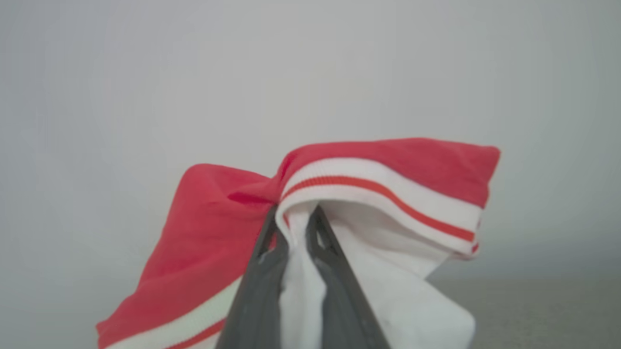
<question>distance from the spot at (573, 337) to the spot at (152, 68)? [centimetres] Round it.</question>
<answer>About 70 centimetres apart.</answer>
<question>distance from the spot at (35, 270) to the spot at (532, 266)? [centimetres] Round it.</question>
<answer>About 93 centimetres apart.</answer>
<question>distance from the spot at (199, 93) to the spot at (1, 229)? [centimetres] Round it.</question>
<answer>About 39 centimetres apart.</answer>
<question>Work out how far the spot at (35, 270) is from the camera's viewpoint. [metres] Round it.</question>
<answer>Looks like 0.48 metres.</answer>
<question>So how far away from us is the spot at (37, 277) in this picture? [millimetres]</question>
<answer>485 millimetres.</answer>
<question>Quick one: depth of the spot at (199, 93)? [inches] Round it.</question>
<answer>Somewhere near 17 inches.</answer>
